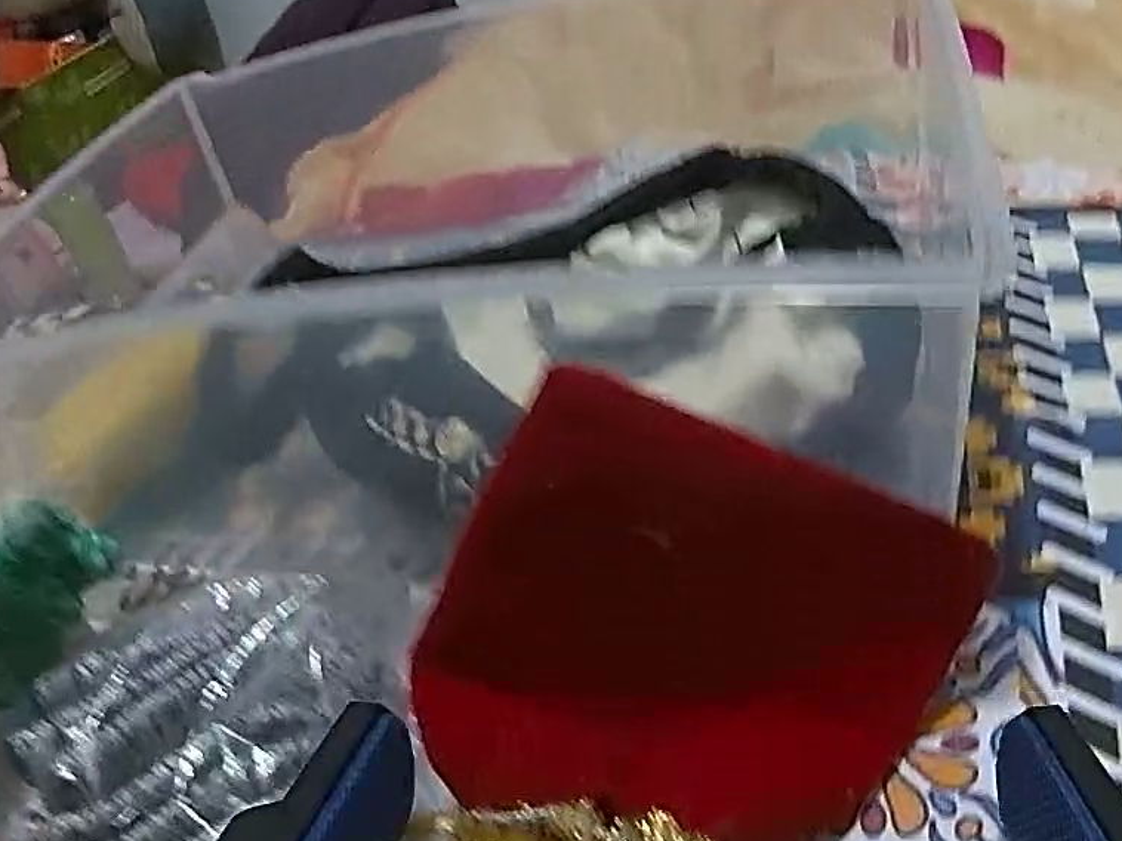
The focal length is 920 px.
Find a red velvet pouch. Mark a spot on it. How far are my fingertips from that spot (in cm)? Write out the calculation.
Where the fingertips would meet: at (706, 742), depth ≈ 12.9 cm
Red velvet pouch: at (689, 621), depth ≈ 12.4 cm
Ahead = object depth − fingertip depth = 12.4 − 12.9 = -0.5 cm
Right of the fingertips ≈ -0.2 cm
Down from the fingertips ≈ -1.9 cm
Total distance = √(ahead² + right² + down²) = √((-0.5)² + (-0.2)² + (-1.9)²) = 2.0 cm
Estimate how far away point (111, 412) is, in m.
0.149
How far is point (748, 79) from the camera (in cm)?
23.9
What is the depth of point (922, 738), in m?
0.143
